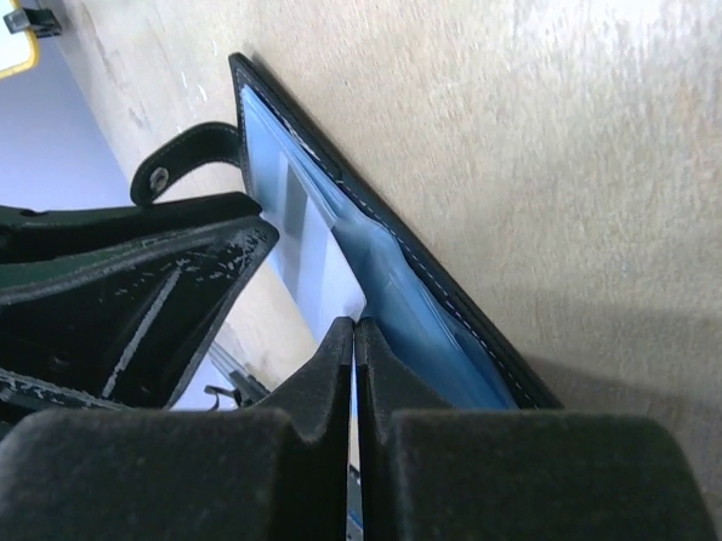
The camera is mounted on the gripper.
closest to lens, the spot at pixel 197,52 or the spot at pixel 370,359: The spot at pixel 370,359
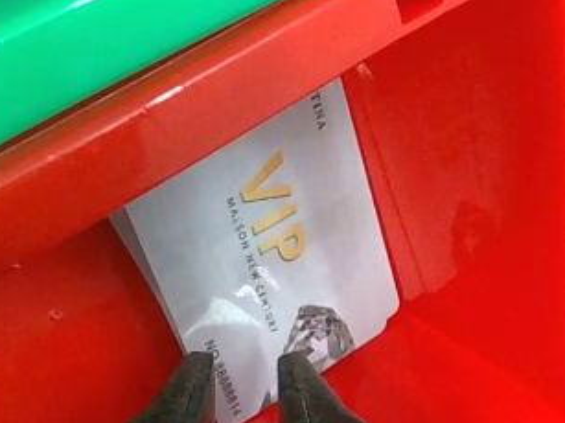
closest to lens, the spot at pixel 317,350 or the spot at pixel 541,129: The spot at pixel 541,129
